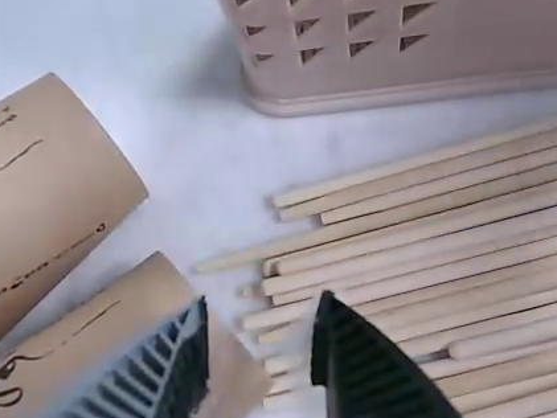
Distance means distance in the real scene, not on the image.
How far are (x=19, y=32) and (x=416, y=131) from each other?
0.566ft

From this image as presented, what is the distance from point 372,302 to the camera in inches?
7.72

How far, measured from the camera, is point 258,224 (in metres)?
0.21

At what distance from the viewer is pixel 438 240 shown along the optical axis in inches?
7.81

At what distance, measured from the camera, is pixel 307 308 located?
7.81 inches

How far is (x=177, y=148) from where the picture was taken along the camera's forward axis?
0.741 ft

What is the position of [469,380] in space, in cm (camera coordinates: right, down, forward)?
(5.7, 5.2, 18.5)

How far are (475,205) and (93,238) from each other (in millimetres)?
124

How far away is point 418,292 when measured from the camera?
0.19 m

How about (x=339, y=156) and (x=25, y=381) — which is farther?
(x=339, y=156)

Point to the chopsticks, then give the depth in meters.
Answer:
[478,245], 0.197 meters

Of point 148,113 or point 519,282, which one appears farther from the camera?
point 148,113

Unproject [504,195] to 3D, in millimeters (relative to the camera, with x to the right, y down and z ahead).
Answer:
(73, -5, 201)

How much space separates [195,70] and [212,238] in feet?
0.23

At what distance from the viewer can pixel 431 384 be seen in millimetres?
101

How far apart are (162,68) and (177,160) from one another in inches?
1.63

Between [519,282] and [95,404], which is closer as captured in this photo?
[95,404]

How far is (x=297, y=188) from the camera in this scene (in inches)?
8.44
